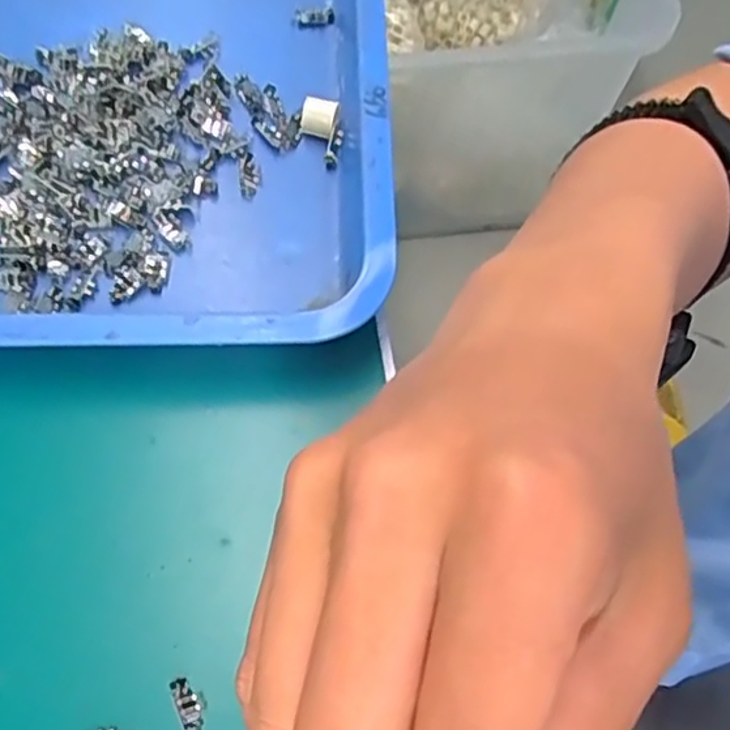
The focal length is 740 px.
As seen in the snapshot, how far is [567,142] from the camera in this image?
1.200m

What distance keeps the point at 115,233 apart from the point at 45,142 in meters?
0.069

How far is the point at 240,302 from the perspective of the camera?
1.380ft

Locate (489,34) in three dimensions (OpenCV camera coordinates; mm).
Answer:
(197, -509, 1319)

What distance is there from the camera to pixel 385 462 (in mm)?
123

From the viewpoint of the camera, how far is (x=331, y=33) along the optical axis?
1.670 feet

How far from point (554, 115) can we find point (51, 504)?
97.3 centimetres

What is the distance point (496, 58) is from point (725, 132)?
783 millimetres

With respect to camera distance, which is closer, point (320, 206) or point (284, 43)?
point (320, 206)

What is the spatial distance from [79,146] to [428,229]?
3.124 feet

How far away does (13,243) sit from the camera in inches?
16.40

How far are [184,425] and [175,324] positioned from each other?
0.180ft

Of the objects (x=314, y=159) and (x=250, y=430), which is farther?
(x=314, y=159)

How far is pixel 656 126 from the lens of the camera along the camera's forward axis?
28.5 cm

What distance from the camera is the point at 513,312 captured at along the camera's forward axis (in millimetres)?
181

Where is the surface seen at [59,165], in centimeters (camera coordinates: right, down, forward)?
(-17.0, -10.5, 43.6)

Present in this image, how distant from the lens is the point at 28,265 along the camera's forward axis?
0.413m

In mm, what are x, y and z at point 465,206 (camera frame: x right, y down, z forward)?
(166, -248, 1318)

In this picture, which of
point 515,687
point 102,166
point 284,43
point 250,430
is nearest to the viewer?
point 515,687

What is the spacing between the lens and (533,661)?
106mm

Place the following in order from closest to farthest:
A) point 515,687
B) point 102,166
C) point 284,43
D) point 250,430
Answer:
point 515,687 < point 250,430 < point 102,166 < point 284,43

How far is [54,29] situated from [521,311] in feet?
1.494
